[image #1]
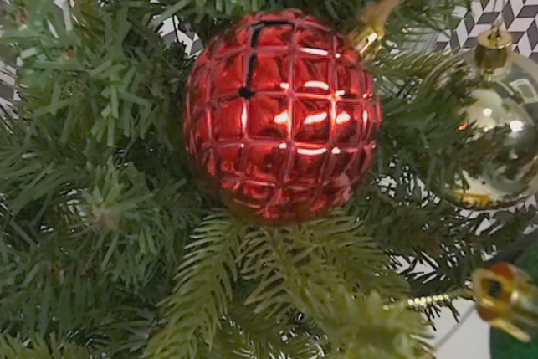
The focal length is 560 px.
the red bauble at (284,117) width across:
5.2 centimetres.
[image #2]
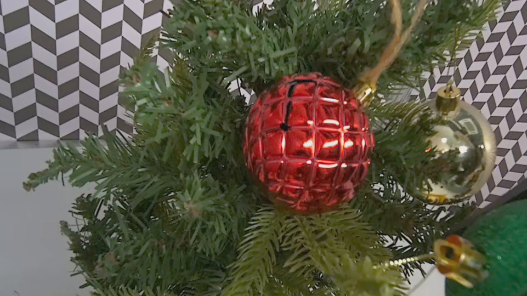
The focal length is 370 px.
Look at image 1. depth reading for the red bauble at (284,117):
14.5 centimetres.
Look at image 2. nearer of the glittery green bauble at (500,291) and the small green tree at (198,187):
The glittery green bauble.
